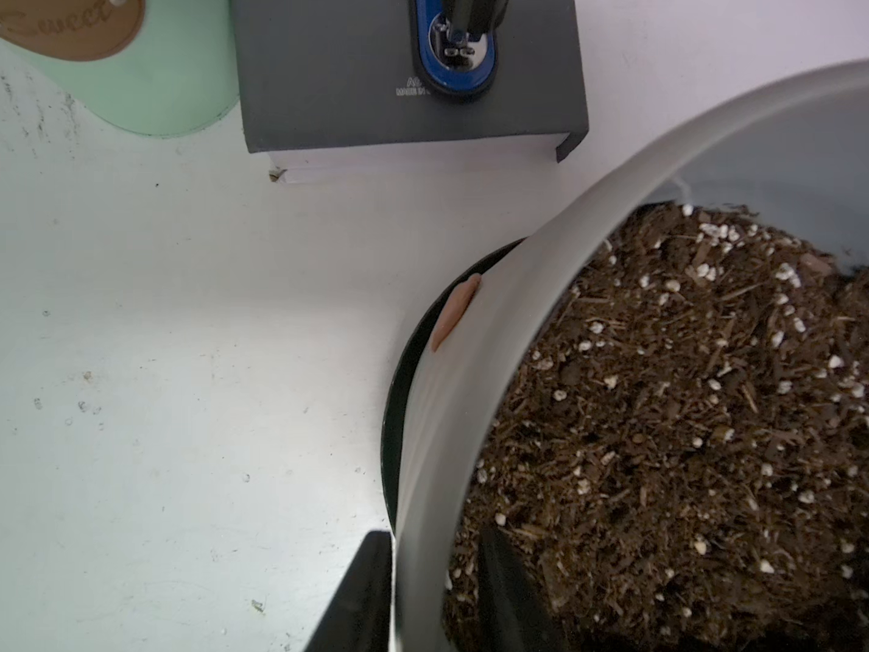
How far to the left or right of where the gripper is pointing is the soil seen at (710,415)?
Right: 9.2 cm
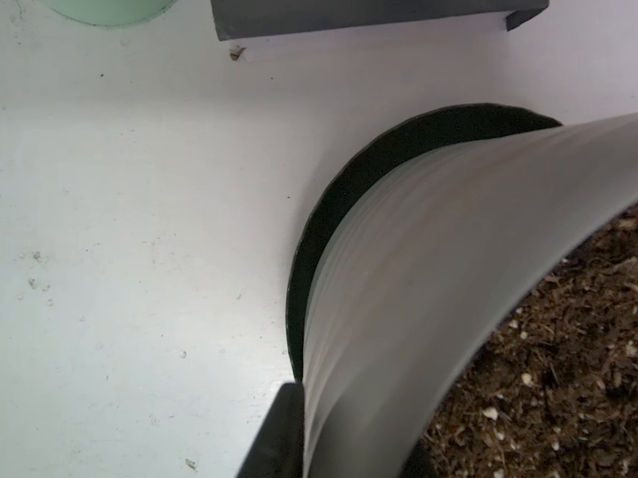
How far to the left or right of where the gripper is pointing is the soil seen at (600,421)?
Right: 10.9 cm
